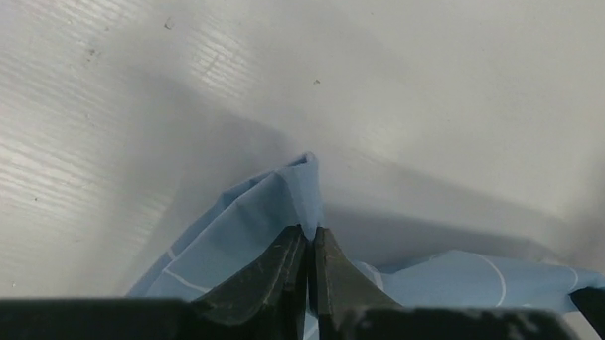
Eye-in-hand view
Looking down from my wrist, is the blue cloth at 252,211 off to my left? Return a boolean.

true

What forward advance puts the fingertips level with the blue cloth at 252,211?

1in or so.

